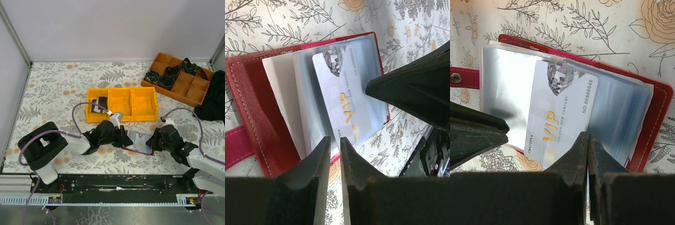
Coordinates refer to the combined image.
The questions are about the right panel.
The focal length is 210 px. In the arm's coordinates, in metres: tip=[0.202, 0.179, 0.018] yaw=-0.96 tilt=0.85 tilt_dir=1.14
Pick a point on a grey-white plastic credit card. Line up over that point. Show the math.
Grey-white plastic credit card: at (561, 110)
Where the gripper would land: (598, 133)
Gap right in the picture: about -0.024 m
Gap up in the picture: about 0.018 m
Picture right, in the arm's axes = (cos(yaw), sin(yaw)) = (cos(-0.96), sin(-0.96)) = (0.574, -0.819)
Picture up, in the arm's axes = (-sin(yaw), cos(yaw)) = (0.819, 0.574)
Move = gap right * picture right + gap up * picture up = -0.024 * (0.574, -0.819) + 0.018 * (0.819, 0.574) = (0.001, 0.030) m
Target = tip + move = (0.202, 0.179) + (0.001, 0.030) = (0.203, 0.209) m
Distance to move = sqrt(0.001^2 + 0.030^2) = 0.030 m
Lined up already (within 0.02 m)? 0.030 >= 0.02, so no
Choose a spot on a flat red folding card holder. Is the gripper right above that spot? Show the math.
Flat red folding card holder: at (660, 114)
Where the gripper would land: (598, 133)
Gap right in the picture: about 0.046 m
Gap up in the picture: about 0.018 m
Picture right, in the arm's axes = (cos(yaw), sin(yaw)) = (cos(-0.96), sin(-0.96)) = (0.574, -0.819)
Picture up, in the arm's axes = (-sin(yaw), cos(yaw)) = (0.819, 0.574)
Move = gap right * picture right + gap up * picture up = 0.046 * (0.574, -0.819) + 0.018 * (0.819, 0.574) = (0.041, -0.027) m
Target = tip + move = (0.202, 0.179) + (0.041, -0.027) = (0.243, 0.152) m
Distance to move = sqrt(0.041^2 + (-0.027)^2) = 0.049 m
Lined up (within 0.02 m)? 0.049 >= 0.02, so no
